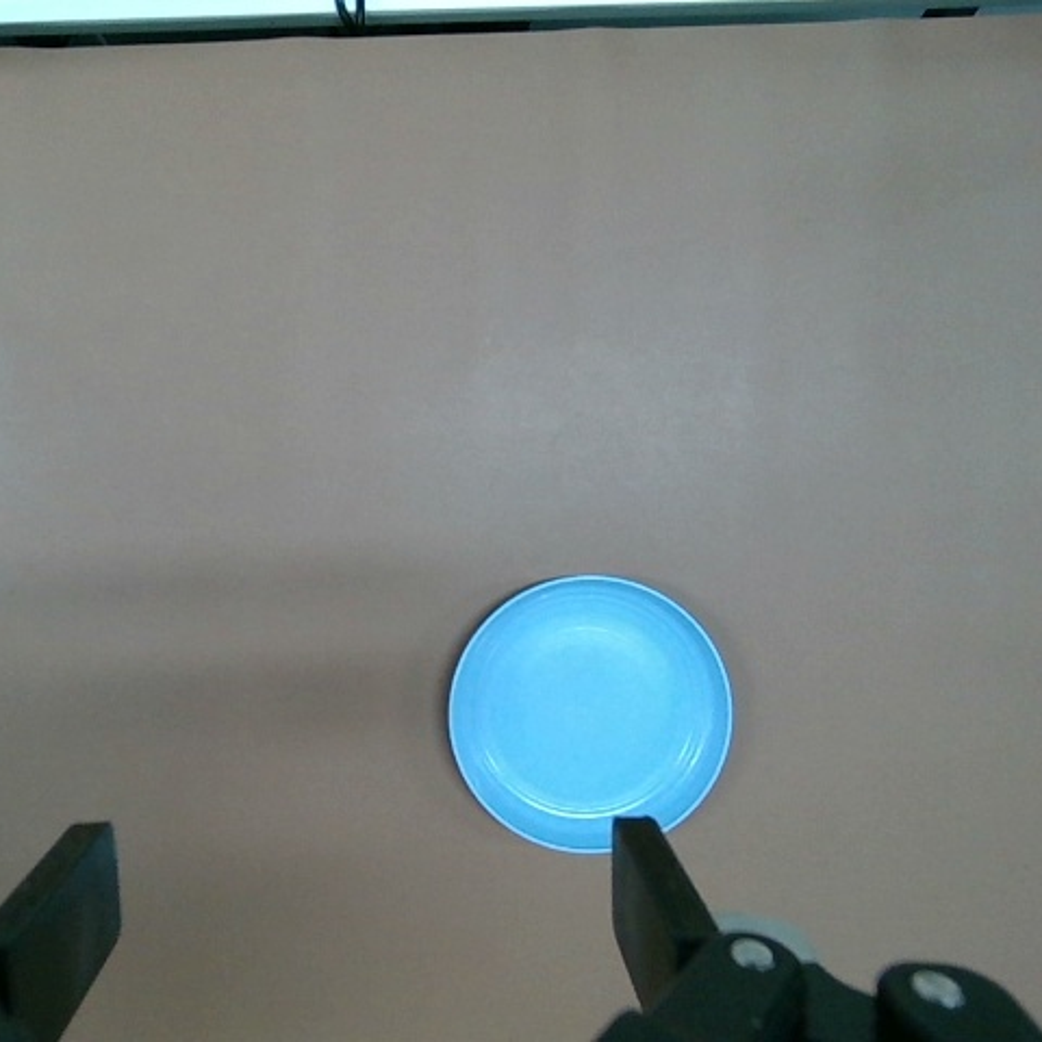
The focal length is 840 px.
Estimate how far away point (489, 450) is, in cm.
60.3
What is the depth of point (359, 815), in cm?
62.0
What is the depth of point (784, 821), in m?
0.61
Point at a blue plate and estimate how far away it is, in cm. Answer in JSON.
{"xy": [587, 689], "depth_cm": 60.3}
